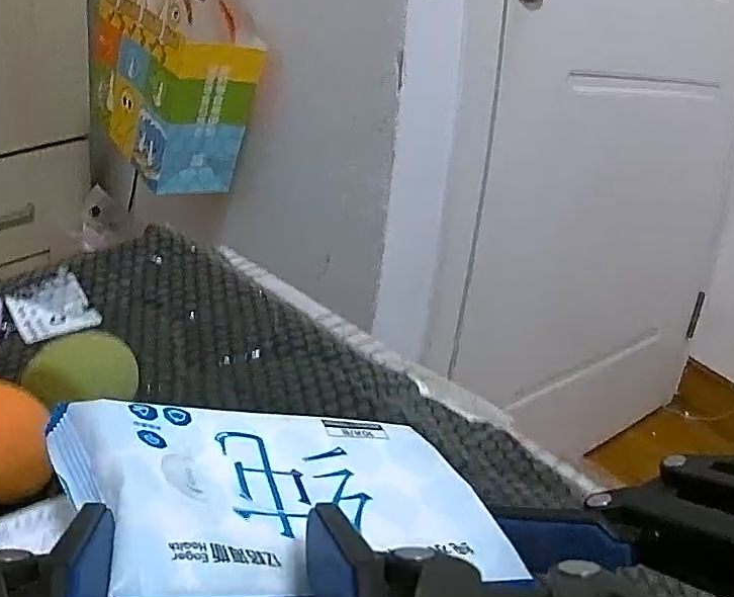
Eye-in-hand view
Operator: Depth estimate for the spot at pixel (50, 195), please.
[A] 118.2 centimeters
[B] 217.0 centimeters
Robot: [A]
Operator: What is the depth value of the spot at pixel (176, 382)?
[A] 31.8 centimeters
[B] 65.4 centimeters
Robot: [A]
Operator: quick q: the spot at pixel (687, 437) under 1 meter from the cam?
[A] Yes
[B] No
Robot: [B]
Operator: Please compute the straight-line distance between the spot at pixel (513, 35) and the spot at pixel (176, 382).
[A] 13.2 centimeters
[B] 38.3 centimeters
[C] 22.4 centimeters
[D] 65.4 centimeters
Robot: [D]
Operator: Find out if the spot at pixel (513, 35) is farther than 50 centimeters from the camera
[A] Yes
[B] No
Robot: [A]
